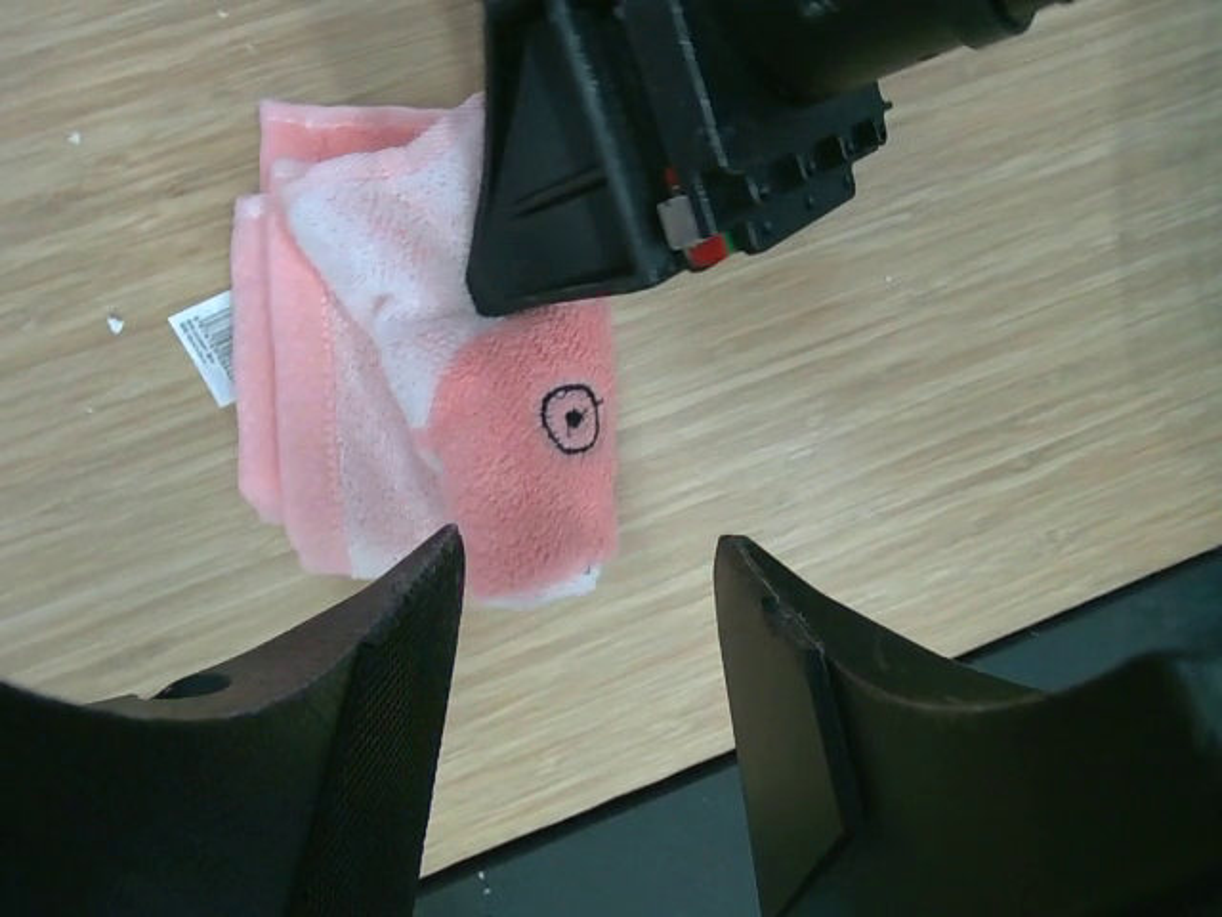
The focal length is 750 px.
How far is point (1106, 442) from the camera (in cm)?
28.7
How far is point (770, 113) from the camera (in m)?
0.13
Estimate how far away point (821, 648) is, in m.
0.09
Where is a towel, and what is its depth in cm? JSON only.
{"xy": [409, 390], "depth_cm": 20.6}
